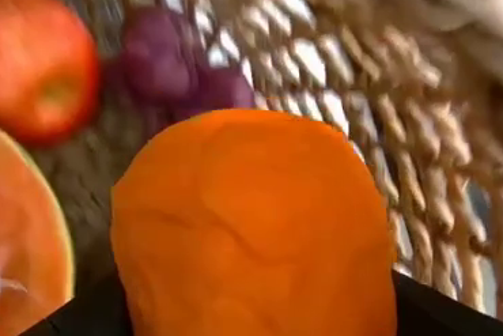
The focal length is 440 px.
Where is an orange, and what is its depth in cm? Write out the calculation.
Location: (257, 260)
Edge pixels: (126, 293), (392, 237)
Span in pixels = √((392 − 126)² + (293 − 237)²) = 272 px
Physical span ≈ 5.4 cm
Depth = focal length × physical span ÷ span in pixels = 440 × 5.4 ÷ 272 = 8.7 cm
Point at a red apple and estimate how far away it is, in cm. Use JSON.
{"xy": [16, 53], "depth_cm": 18.7}
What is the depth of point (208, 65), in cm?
24.3
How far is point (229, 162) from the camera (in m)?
0.09
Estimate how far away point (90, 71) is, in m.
0.22
